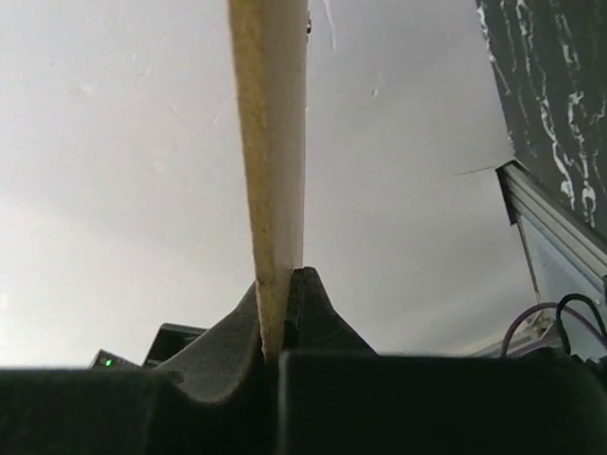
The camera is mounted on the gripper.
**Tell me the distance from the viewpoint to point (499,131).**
About 66 centimetres

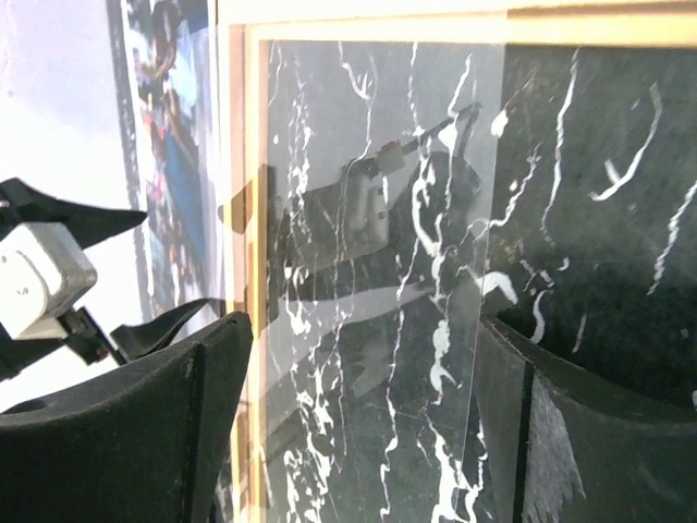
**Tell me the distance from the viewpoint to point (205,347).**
About 11 centimetres

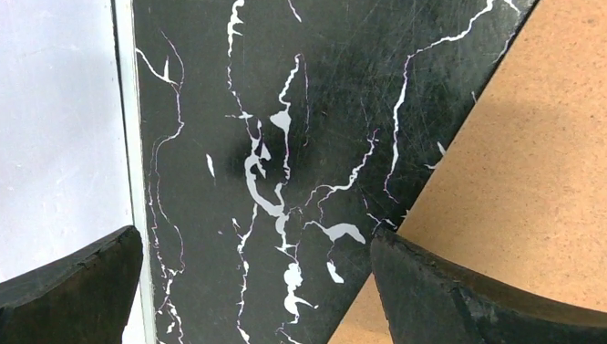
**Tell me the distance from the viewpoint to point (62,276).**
About 9 centimetres

